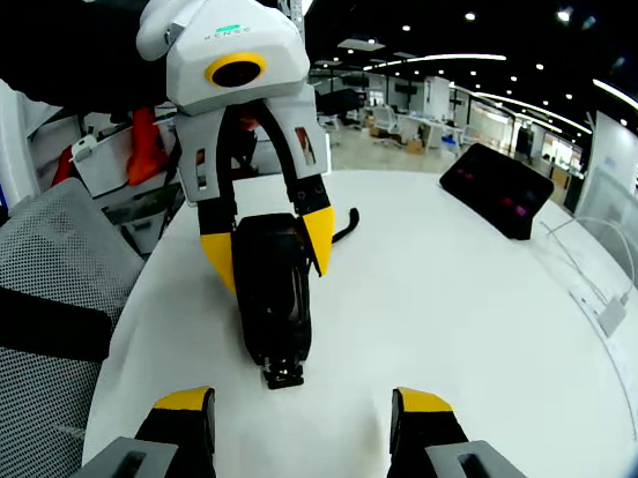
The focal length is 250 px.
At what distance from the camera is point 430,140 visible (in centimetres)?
351.3

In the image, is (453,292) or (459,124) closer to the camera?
(453,292)

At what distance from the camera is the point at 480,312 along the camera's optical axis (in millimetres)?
185

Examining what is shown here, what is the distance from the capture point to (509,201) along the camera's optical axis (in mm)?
339

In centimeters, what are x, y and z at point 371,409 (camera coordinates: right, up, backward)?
(3.5, -10.5, -12.4)

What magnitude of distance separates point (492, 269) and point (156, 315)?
14.26 inches

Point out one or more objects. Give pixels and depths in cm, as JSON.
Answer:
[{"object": "end hook", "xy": [283, 378], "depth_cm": 13.7}]

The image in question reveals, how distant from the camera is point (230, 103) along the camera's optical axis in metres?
0.124

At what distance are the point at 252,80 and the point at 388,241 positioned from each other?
225mm

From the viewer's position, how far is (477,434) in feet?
0.315

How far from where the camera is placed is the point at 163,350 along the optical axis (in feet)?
0.504

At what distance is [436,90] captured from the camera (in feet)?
13.767

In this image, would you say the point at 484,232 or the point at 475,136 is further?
the point at 475,136

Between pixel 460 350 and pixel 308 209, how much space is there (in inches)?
6.23

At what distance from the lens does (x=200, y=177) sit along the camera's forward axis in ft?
0.498

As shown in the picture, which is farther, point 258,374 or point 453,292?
point 453,292

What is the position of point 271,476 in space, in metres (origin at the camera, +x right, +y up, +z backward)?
(-0.024, -0.130, -0.085)

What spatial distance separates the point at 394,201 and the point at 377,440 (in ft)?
1.108
